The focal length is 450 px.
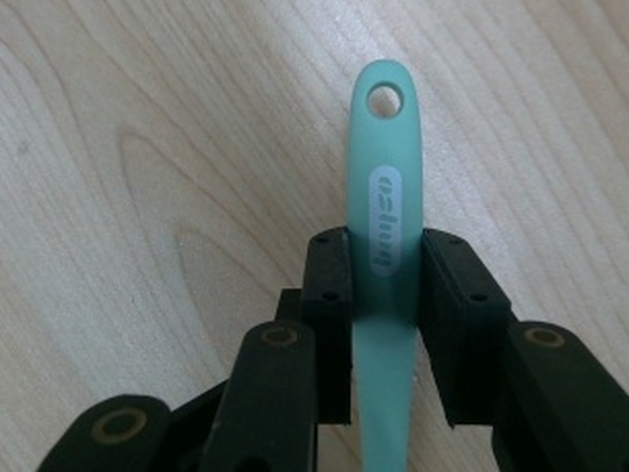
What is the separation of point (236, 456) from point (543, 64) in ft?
0.365

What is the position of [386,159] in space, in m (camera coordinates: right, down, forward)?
(0.014, -0.015, 0.088)

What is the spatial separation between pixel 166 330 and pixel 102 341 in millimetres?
18

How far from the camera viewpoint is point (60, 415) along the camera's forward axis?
12.9cm

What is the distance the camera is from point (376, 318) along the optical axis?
0.312ft

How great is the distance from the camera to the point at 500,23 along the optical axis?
4.26 inches

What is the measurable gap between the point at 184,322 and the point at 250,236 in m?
0.030

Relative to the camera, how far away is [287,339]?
0.070 m

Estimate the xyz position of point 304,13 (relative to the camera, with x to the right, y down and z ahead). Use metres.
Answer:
(-0.002, -0.055, 0.111)

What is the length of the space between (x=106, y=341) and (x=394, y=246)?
8.4 centimetres

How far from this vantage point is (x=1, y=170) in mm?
121

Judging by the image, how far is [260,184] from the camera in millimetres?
117

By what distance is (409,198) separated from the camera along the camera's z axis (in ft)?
0.295

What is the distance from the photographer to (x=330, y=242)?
92 millimetres

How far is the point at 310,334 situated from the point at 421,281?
1.32 inches

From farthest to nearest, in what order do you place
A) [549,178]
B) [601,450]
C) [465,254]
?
[549,178], [465,254], [601,450]

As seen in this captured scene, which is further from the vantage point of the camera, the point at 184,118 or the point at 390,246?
the point at 184,118

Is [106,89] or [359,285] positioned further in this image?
[106,89]

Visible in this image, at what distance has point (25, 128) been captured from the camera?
11.9 centimetres

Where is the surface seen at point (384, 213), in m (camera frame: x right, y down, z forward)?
(0.014, -0.005, 0.091)

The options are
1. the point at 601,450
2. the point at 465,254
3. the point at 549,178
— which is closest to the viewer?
the point at 601,450

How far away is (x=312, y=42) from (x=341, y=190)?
0.038 metres

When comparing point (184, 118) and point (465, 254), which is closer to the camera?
point (465, 254)
